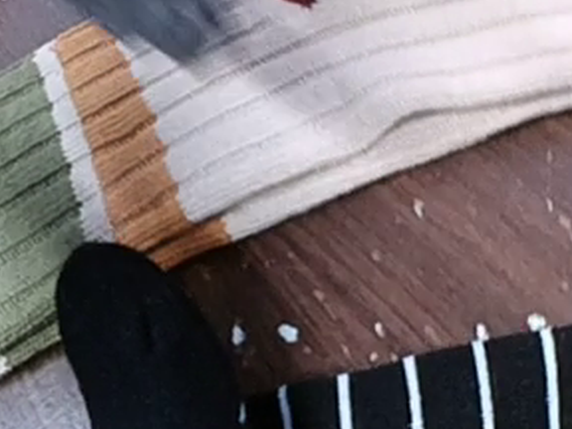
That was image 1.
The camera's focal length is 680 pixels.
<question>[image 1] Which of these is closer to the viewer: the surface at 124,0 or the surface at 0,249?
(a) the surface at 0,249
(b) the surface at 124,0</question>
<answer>b</answer>
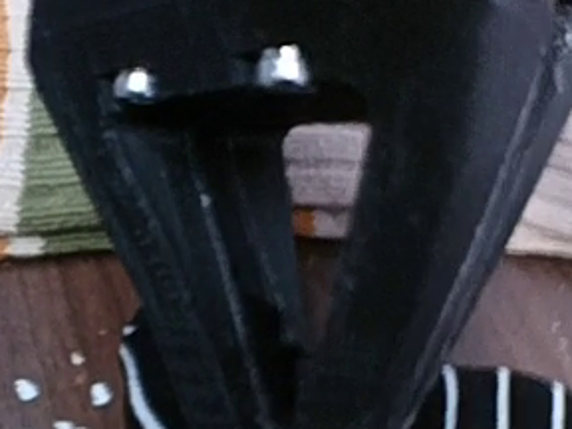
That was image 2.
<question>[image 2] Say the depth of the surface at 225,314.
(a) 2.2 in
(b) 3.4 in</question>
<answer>b</answer>
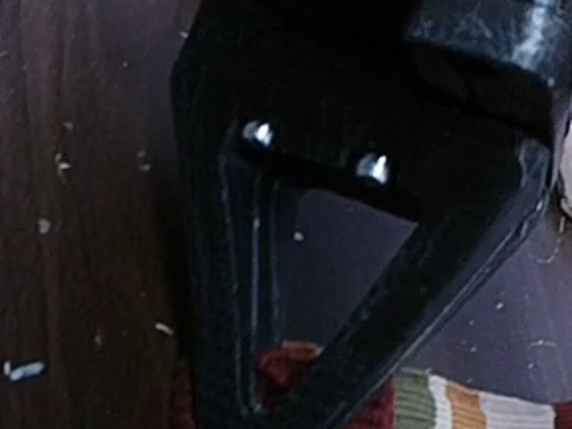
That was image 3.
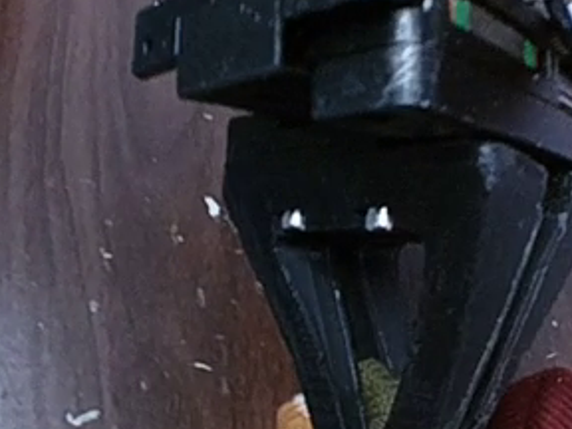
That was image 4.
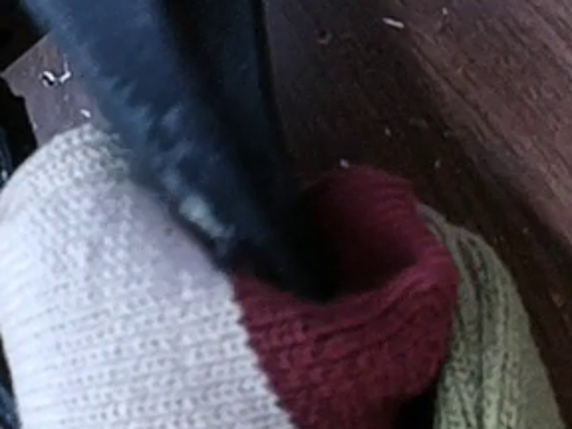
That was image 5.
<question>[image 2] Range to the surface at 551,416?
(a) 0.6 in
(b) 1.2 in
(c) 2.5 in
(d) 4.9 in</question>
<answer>d</answer>
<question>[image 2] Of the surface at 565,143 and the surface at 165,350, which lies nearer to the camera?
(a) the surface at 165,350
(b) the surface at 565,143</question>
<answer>a</answer>
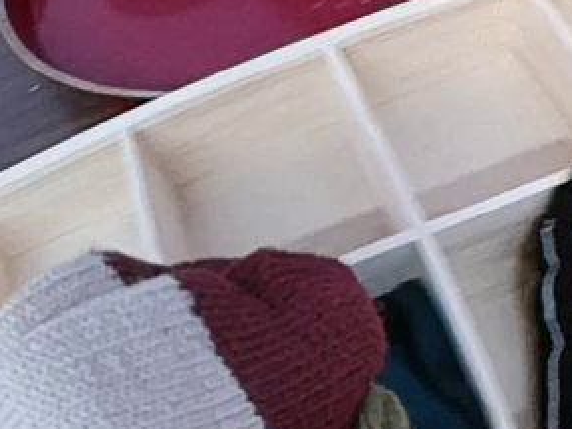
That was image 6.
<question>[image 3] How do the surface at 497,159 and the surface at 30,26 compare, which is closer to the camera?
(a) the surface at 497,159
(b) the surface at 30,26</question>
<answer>a</answer>
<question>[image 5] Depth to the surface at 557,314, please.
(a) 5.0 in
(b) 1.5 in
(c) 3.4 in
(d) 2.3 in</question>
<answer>c</answer>
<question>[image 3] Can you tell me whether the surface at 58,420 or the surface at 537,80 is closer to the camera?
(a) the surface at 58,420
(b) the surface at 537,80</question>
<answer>b</answer>
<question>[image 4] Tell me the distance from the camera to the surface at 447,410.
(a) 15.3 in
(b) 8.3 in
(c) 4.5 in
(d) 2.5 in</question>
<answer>c</answer>
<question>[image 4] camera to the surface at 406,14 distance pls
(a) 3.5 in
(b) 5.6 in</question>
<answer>a</answer>
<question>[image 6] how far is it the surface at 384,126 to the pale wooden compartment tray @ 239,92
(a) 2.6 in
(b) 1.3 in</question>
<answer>a</answer>
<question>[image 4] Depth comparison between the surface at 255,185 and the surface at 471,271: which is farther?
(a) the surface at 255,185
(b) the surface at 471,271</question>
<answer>a</answer>
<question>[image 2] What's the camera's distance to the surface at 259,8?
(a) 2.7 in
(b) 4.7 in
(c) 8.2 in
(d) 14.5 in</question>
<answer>a</answer>
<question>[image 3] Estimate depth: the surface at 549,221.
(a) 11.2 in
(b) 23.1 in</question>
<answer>a</answer>
